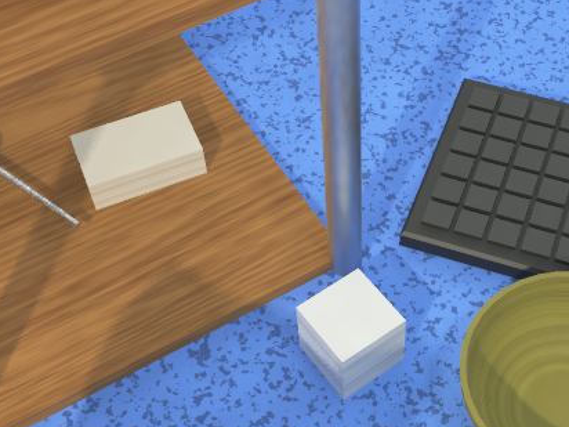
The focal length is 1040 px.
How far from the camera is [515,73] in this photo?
668 mm

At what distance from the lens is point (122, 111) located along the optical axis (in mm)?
656

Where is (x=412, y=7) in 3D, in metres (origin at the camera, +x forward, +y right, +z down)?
(0.712, 0.088, -0.142)

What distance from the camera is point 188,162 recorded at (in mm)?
608

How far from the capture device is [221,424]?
53.2cm

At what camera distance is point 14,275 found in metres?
0.58

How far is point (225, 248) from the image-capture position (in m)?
0.59

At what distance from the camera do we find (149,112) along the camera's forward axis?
2.048 feet

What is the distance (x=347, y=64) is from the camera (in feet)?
1.48

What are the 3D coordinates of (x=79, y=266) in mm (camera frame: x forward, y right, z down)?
(586, -114, 29)

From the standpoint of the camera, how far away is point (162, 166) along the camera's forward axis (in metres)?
0.60
